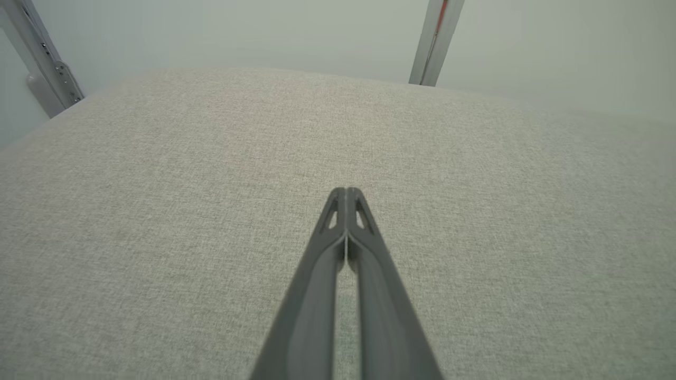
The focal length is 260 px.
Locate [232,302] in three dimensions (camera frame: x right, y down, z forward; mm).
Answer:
(-60, 69, 143)

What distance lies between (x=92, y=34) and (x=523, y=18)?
1038 mm

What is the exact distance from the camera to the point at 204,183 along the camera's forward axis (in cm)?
20.0

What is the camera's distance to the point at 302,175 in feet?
0.70

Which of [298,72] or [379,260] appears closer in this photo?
[379,260]

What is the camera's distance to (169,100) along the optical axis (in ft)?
0.96

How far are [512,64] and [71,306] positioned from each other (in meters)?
0.86

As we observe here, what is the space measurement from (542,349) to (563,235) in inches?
3.74

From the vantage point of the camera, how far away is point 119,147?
22.5 cm

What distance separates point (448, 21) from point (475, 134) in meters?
0.45

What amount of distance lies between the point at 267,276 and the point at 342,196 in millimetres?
91

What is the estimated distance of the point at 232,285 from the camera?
149mm

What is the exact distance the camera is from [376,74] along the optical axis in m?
0.67

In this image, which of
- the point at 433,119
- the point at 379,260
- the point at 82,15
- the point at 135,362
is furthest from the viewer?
the point at 82,15

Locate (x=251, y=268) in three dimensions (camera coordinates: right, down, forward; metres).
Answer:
(-0.054, 0.054, 0.157)

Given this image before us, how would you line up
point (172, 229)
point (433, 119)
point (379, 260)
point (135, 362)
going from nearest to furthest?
point (379, 260), point (135, 362), point (172, 229), point (433, 119)

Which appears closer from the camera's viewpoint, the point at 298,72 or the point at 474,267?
the point at 474,267

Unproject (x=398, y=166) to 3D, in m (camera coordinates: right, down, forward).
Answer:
(0.054, -0.013, 0.233)

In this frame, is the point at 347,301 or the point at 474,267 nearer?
the point at 347,301

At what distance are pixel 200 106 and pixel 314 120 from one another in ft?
0.42

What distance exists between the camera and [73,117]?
0.871 ft

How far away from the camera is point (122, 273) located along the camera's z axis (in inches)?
5.81

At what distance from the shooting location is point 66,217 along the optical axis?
170mm
